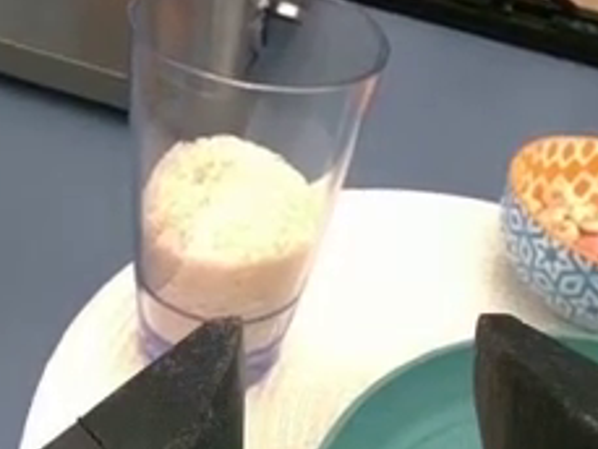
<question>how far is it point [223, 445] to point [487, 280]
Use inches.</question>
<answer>about 14.4 in</answer>
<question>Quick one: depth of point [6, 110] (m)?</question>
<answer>about 0.475 m</answer>
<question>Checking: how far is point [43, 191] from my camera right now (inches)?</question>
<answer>about 16.8 in</answer>
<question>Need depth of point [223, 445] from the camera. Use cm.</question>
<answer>about 8.7 cm</answer>
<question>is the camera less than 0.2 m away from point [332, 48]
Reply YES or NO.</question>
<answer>NO</answer>
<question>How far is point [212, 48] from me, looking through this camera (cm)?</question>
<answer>about 30.6 cm</answer>
